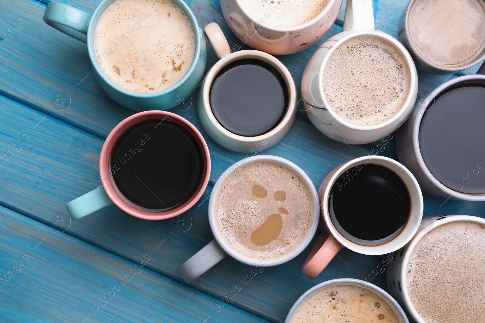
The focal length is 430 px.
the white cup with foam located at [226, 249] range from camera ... 33 centimetres
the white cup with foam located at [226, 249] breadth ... 8 centimetres
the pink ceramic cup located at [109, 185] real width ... 8 centimetres
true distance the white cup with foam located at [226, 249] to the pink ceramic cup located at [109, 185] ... 10 centimetres
